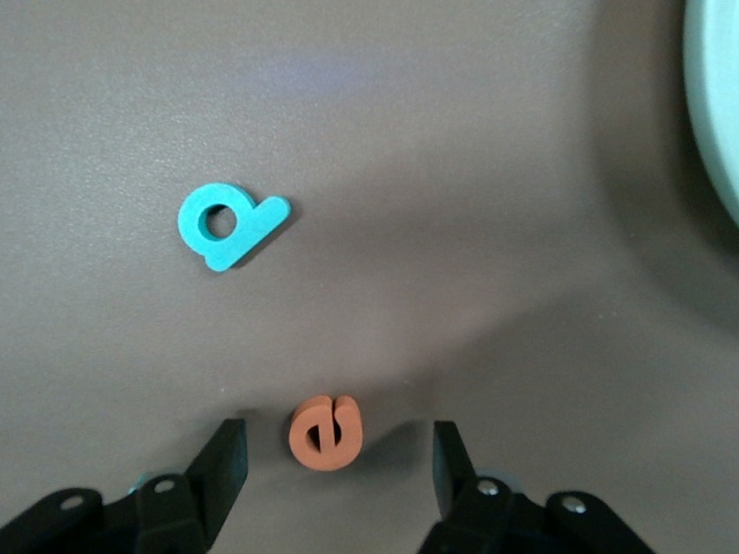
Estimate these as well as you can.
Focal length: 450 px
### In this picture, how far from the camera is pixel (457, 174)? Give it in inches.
Approximately 5.8 in.

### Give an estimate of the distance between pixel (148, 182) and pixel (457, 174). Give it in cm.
Around 10.1 cm, point to point.

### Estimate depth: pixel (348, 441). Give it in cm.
I'd say 15.6 cm.

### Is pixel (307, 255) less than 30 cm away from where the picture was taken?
yes

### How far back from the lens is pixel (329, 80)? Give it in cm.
14.1 cm or so.

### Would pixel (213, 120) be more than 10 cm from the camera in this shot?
yes

